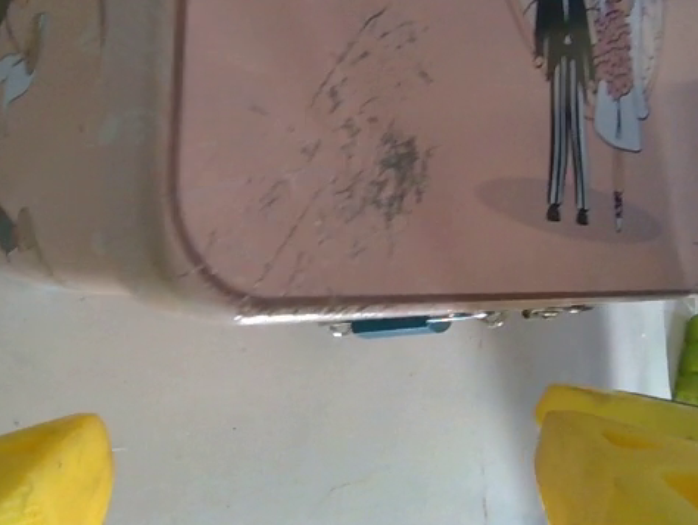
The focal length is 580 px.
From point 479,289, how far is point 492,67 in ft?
0.149

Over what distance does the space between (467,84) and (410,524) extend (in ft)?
0.610

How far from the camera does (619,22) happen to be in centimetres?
16.7

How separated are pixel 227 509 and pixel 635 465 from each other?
5.13 inches

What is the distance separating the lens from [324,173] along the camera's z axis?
0.283 feet

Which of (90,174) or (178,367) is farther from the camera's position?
(178,367)

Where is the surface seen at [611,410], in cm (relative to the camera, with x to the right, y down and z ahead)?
(8.7, 4.9, 20.1)

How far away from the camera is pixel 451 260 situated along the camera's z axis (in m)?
0.109

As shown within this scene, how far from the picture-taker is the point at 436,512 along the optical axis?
0.250m

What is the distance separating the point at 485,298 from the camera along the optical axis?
11.7 centimetres

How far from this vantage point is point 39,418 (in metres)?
0.133

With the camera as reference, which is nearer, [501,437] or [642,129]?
[642,129]

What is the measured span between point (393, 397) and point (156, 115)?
178mm

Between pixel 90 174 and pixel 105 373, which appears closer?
pixel 90 174

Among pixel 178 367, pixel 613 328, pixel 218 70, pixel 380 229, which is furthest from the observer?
pixel 613 328

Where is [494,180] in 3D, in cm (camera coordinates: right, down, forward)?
(2.9, -1.7, 11.9)

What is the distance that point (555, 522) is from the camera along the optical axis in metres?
0.093

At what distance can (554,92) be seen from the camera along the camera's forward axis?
0.451 feet

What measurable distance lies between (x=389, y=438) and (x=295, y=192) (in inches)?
6.53

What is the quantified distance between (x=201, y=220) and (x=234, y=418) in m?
0.116

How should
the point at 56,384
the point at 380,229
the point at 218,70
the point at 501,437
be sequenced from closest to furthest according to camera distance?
the point at 218,70
the point at 380,229
the point at 56,384
the point at 501,437

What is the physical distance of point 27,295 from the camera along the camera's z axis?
0.130 meters

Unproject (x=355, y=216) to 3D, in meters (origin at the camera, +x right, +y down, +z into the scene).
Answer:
(0.001, -0.007, 0.091)
